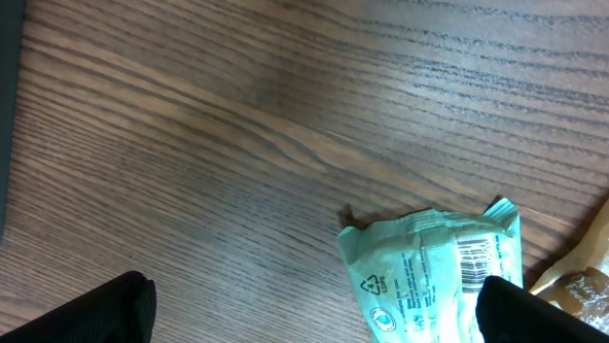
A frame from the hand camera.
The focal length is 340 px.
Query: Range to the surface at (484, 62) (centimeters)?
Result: 13.9
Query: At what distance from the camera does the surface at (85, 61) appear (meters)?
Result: 0.163
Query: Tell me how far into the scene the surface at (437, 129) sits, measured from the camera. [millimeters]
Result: 149
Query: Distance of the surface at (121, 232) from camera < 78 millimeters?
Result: No.
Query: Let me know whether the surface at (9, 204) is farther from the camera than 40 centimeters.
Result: No.
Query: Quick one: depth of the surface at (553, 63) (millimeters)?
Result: 136
